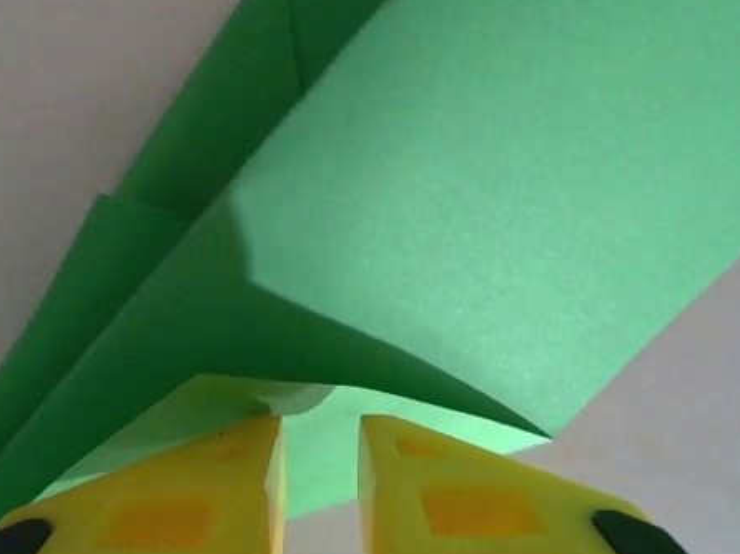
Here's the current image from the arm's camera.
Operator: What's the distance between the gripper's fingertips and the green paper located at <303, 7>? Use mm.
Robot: I estimate 71 millimetres.
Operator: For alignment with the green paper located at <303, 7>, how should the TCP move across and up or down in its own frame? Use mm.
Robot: It's 3 millimetres to the left and 54 millimetres up.
